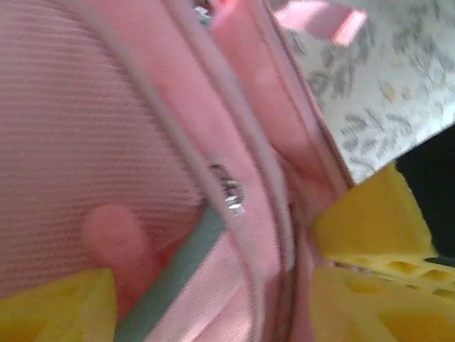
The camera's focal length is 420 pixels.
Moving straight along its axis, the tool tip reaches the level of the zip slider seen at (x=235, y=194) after 0.04 metres.
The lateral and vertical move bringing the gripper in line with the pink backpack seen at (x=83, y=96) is 0.03 metres left and 0.03 metres up.
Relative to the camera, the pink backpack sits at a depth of 0.11 metres.
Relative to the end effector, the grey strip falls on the left.
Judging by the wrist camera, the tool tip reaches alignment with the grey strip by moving down.
